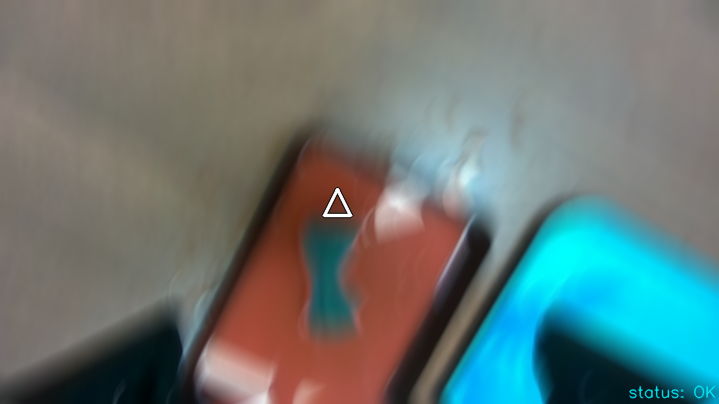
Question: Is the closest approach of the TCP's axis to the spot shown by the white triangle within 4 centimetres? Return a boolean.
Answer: false

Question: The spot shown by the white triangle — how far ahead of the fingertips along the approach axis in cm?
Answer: roughly 22.5 centimetres

